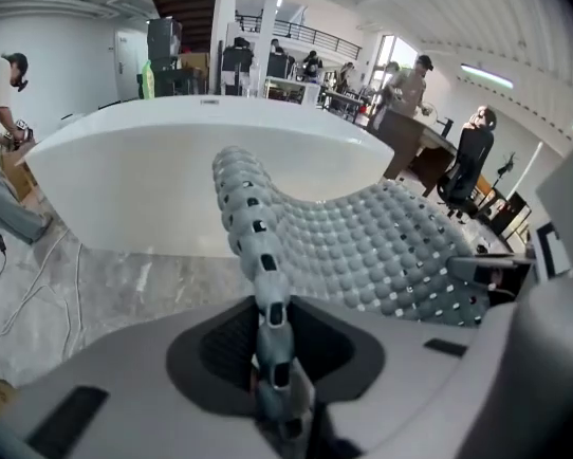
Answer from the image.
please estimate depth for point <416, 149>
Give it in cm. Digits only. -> 99.2
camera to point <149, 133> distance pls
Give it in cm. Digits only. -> 24.9
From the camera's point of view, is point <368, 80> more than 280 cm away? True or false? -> True
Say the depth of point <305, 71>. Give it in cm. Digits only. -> 316.8
